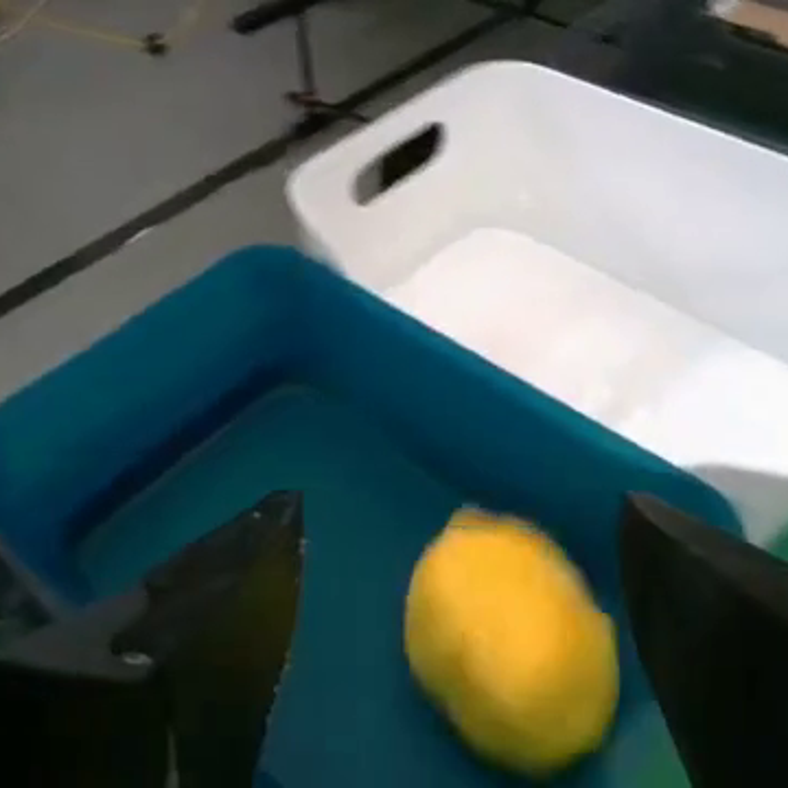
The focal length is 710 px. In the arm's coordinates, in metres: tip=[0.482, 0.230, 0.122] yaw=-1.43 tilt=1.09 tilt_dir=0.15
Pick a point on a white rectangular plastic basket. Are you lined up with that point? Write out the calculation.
White rectangular plastic basket: at (679, 285)
Spot straight below the gripper: (443, 761)
Offset right in the picture: about 0.109 m
Offset up in the picture: about 0.183 m
Picture right, in the arm's axes = (cos(yaw), sin(yaw)) = (cos(-1.43), sin(-1.43)) = (0.140, -0.990)
Picture up, in the arm's axes = (-sin(yaw), cos(yaw)) = (0.990, 0.140)
Move = offset right * picture right + offset up * picture up = 0.109 * (0.140, -0.990) + 0.183 * (0.990, 0.140) = (0.196, -0.082) m
Target = tip + move = (0.482, 0.230) + (0.196, -0.082) = (0.678, 0.148) m
Length of the move = sqrt(0.196^2 + (-0.082)^2) = 0.212 m
Lined up (within 0.02 m)? 0.212 >= 0.02, so no
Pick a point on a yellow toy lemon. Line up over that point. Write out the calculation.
Yellow toy lemon: at (513, 635)
Spot straight below the gripper: (443, 761)
Offset right in the picture: about 0.018 m
Offset up in the picture: about 0.020 m
Picture right, in the arm's axes = (cos(yaw), sin(yaw)) = (cos(-1.43), sin(-1.43)) = (0.140, -0.990)
Picture up, in the arm's axes = (-sin(yaw), cos(yaw)) = (0.990, 0.140)
Move = offset right * picture right + offset up * picture up = 0.018 * (0.140, -0.990) + 0.020 * (0.990, 0.140) = (0.022, -0.015) m
Target = tip + move = (0.482, 0.230) + (0.022, -0.015) = (0.504, 0.215) m
Length of the move = sqrt(0.022^2 + (-0.015)^2) = 0.027 m
Lined up before the move (within 0.02 m)? 0.027 >= 0.02, so no
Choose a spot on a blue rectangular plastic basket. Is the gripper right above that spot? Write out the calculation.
Blue rectangular plastic basket: at (165, 438)
Spot straight below the gripper: (443, 761)
Offset right in the picture: about -0.098 m
Offset up in the picture: about 0.105 m
Picture right, in the arm's axes = (cos(yaw), sin(yaw)) = (cos(-1.43), sin(-1.43)) = (0.140, -0.990)
Picture up, in the arm's axes = (-sin(yaw), cos(yaw)) = (0.990, 0.140)
Move = offset right * picture right + offset up * picture up = -0.098 * (0.140, -0.990) + 0.105 * (0.990, 0.140) = (0.090, 0.112) m
Target = tip + move = (0.482, 0.230) + (0.090, 0.112) = (0.572, 0.342) m
Length of the move = sqrt(0.090^2 + 0.112^2) = 0.144 m
Lined up (within 0.02 m)? 0.144 >= 0.02, so no
